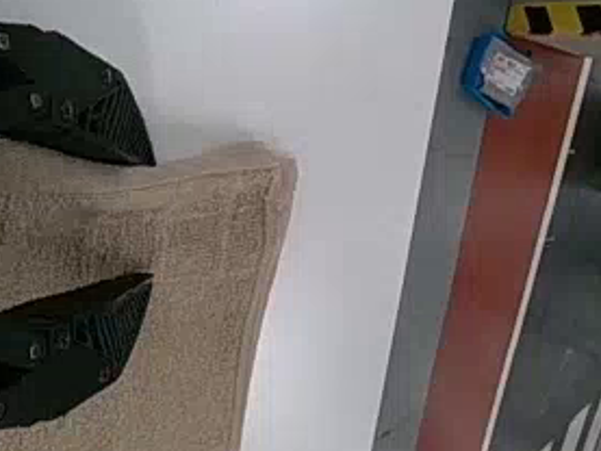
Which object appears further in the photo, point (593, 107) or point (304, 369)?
point (593, 107)

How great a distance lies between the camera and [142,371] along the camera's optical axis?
8.74 inches

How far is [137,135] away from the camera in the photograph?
0.601 feet

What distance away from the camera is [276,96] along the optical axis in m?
0.235

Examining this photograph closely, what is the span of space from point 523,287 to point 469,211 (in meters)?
0.893

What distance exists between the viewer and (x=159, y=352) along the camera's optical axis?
0.221 metres

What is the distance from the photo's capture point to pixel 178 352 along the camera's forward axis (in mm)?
224

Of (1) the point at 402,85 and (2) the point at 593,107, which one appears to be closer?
(1) the point at 402,85

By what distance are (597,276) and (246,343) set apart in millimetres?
3973

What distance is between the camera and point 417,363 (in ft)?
6.981

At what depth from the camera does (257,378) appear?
0.285 metres

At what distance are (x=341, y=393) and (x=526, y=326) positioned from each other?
286.2 centimetres

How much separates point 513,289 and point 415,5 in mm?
2574

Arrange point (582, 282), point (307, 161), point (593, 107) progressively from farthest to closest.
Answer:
point (582, 282) > point (593, 107) > point (307, 161)

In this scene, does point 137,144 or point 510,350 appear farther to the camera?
point 510,350

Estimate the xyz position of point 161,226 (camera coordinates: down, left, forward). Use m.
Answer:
(0.000, 0.058, 0.200)

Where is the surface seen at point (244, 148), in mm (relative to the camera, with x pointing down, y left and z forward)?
(-37, 27, 226)

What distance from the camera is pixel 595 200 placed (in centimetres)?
298.4

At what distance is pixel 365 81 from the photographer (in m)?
0.272

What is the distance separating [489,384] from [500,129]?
153.8cm

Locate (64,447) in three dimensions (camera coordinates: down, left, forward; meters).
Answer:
(0.099, 0.105, 0.211)

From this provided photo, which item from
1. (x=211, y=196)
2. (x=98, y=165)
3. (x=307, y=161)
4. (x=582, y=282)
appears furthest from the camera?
(x=582, y=282)

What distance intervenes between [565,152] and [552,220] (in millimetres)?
396
